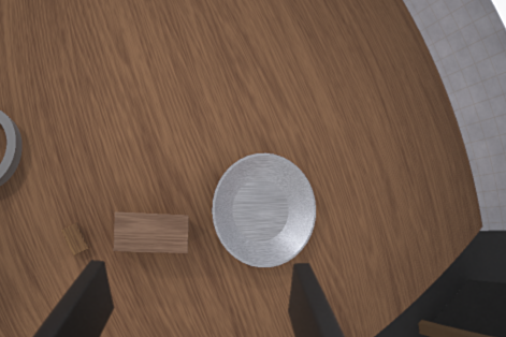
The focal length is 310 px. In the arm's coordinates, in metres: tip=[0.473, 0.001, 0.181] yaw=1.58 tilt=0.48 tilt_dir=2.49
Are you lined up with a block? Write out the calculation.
Block: pixel (150, 233)
Spot straight below the gripper: (153, 241)
Gap right in the image ~ -0.003 m
Gap up in the image ~ 0.009 m
Image right, in the arm's axes = (cos(yaw), sin(yaw)) = (cos(1.58), sin(1.58)) = (-0.009, 1.000)
Image up, in the arm's axes = (-sin(yaw), cos(yaw)) = (-1.000, -0.009)
Move = gap right * image right + gap up * image up = -0.003 * (-0.009, 1.000) + 0.009 * (-1.000, -0.009) = (-0.009, -0.003) m
New position = tip + move = (0.473, 0.001) + (-0.009, -0.003) = (0.464, -0.002) m
Length of the move = sqrt((-0.009)**2 + (-0.003)**2) = 0.009 m
Lined up (within 0.02 m)? 0.009 < 0.02, so yes
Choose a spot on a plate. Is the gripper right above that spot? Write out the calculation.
Plate: pixel (263, 210)
Spot straight below the gripper: (153, 241)
Gap right in the image ~ 0.148 m
Gap up in the image ~ 0.035 m
Image right, in the arm's axes = (cos(yaw), sin(yaw)) = (cos(1.58), sin(1.58)) = (-0.009, 1.000)
Image up, in the arm's axes = (-sin(yaw), cos(yaw)) = (-1.000, -0.009)
Move = gap right * image right + gap up * image up = 0.148 * (-0.009, 1.000) + 0.035 * (-1.000, -0.009) = (-0.036, 0.148) m
New position = tip + move = (0.473, 0.001) + (-0.036, 0.148) = (0.437, 0.149) m
Length of the move = sqrt((-0.036)**2 + 0.148**2) = 0.152 m
Lined up (within 0.02 m)? 0.152 >= 0.02, so no
